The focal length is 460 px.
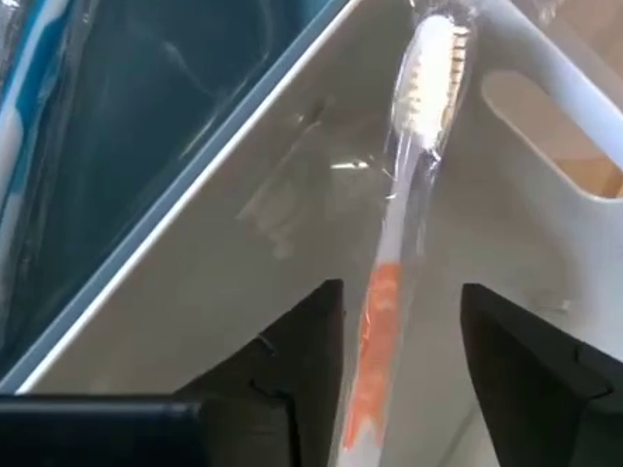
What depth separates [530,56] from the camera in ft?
0.372

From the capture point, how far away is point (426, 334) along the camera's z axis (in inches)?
7.11

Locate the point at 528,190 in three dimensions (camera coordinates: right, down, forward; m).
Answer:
(0.078, -0.015, 0.156)

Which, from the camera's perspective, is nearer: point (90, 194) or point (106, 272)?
point (106, 272)

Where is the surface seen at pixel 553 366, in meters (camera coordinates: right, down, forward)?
(0.035, 0.019, 0.062)

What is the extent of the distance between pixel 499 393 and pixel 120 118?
0.141 metres

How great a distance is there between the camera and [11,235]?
0.139 m

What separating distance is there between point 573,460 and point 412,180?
75mm

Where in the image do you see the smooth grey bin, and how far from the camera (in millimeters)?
(570, 255), 164 millimeters

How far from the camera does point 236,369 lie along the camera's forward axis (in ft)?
0.219

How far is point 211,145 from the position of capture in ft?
0.307

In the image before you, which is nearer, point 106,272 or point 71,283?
point 106,272

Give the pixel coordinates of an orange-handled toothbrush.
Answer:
(400, 227)

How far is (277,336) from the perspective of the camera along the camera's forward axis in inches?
3.02

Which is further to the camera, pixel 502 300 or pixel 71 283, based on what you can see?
pixel 71 283

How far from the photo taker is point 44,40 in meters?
0.133

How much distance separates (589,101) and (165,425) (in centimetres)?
12.6

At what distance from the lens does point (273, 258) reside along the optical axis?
0.170 meters

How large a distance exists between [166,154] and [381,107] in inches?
3.06
